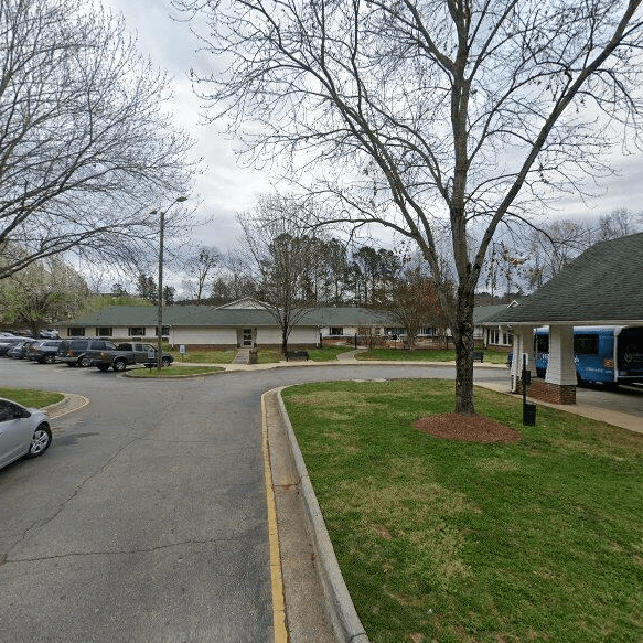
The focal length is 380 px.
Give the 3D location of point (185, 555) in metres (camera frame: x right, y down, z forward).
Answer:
(-1.45, 2.50, 4.08)

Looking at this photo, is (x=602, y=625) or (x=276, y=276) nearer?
(x=602, y=625)

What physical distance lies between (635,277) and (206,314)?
115 feet

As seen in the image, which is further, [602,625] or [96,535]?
[96,535]

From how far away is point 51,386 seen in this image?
53.8 ft

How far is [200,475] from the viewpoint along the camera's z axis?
6376mm

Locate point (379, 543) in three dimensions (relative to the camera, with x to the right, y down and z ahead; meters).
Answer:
(0.63, 2.39, 4.12)

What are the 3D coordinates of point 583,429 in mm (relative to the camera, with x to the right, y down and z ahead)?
(6341, 2616, 9262)

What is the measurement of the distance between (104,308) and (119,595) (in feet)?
159

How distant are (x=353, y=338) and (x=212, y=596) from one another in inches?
1760

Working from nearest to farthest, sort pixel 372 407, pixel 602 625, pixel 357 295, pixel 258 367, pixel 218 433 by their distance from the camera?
pixel 602 625 → pixel 218 433 → pixel 372 407 → pixel 258 367 → pixel 357 295

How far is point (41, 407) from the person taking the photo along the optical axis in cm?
1157

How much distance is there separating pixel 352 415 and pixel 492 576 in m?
6.79

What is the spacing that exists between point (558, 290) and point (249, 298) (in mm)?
27805

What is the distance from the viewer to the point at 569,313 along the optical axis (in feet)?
38.4

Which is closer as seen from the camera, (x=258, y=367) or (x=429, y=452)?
(x=429, y=452)

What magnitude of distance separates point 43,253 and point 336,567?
1181 centimetres

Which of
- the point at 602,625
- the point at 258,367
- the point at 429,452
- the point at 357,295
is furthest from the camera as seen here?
the point at 357,295

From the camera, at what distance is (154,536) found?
4462 millimetres

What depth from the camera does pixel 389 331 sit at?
4863 cm

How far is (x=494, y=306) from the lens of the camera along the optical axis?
4748 centimetres

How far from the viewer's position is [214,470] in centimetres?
665

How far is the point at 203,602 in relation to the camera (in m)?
3.38
